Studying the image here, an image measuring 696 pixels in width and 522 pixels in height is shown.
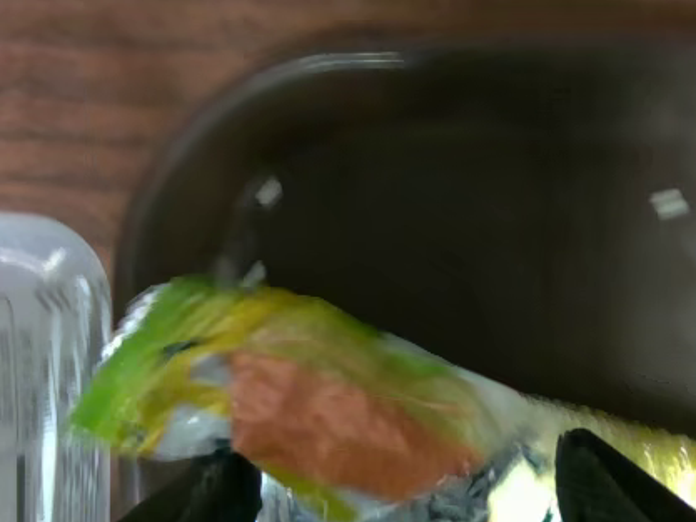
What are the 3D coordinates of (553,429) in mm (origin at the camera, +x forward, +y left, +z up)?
(107, -42, -35)

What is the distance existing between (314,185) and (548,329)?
60 millimetres

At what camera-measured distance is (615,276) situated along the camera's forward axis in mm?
111

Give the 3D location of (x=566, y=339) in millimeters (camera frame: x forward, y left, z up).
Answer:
(113, -48, -17)

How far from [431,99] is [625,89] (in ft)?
0.14

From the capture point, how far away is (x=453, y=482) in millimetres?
98

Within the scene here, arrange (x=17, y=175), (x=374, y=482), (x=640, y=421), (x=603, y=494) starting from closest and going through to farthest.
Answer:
(x=603, y=494)
(x=374, y=482)
(x=640, y=421)
(x=17, y=175)

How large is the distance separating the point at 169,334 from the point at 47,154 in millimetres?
59

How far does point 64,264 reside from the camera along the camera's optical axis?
109 mm

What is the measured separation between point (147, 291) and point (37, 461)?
0.126 feet

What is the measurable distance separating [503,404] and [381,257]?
40 millimetres

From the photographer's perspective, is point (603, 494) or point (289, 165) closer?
point (603, 494)

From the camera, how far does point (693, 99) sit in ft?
0.35

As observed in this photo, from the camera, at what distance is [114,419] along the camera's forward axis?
0.325ft

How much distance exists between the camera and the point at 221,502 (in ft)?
0.26

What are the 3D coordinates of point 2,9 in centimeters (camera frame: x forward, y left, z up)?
(13.3, 7.8, 5.8)

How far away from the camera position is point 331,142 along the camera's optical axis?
12.0 cm

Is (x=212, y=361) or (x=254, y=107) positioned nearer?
(x=212, y=361)

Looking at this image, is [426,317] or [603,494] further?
[426,317]

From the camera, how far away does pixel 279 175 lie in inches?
4.80

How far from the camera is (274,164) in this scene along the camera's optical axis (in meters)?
0.12

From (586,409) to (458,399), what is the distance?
3.3 centimetres

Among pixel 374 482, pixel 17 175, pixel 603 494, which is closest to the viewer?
pixel 603 494
